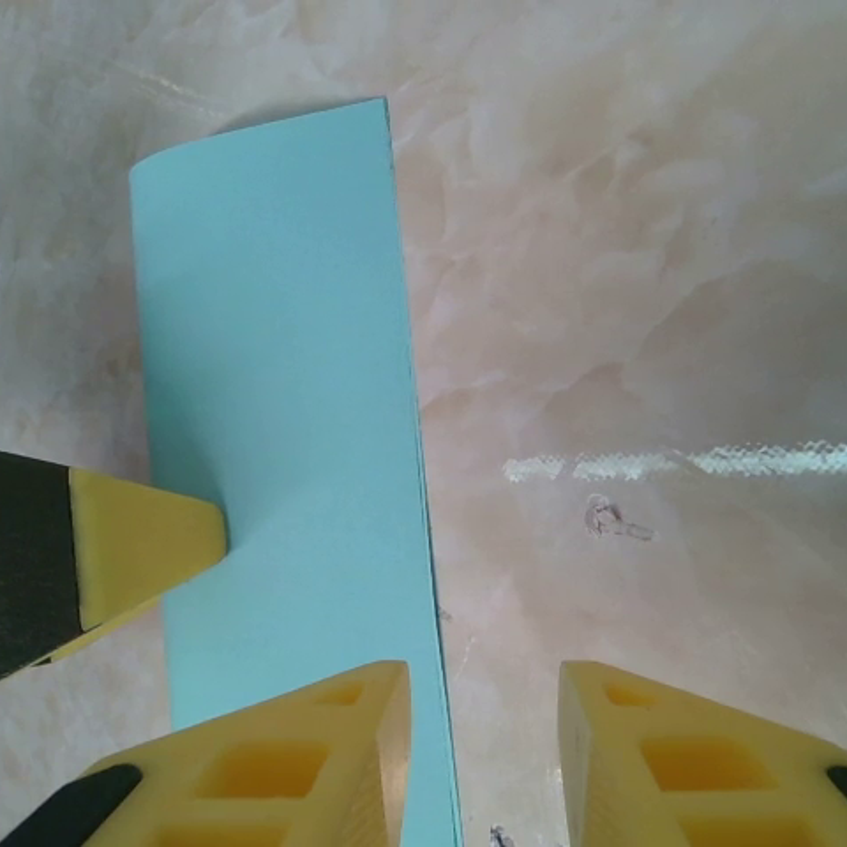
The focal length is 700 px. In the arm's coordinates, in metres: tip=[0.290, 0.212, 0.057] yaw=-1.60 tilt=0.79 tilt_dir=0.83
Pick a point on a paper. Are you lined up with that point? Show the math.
Paper: pixel (276, 334)
Where the gripper would land if lowered straight down: (643, 622)
Gap right in the image ≈ -0.112 m
Gap up in the image ≈ 0.068 m
Image right, in the arm's axes = (cos(yaw), sin(yaw)) = (cos(-1.60), sin(-1.60)) = (-0.029, -1.000)
Image up, in the arm's axes = (-sin(yaw), cos(yaw)) = (1.000, -0.029)
Move = gap right * image right + gap up * image up = -0.112 * (-0.029, -1.000) + 0.068 * (1.000, -0.029) = (0.071, 0.110) m
Target = tip + move = (0.290, 0.212) + (0.071, 0.110) = (0.361, 0.322) m
Distance to move = sqrt(0.071^2 + 0.110^2) = 0.131 m
Lined up (within 0.02 m)? 0.131 >= 0.02, so no
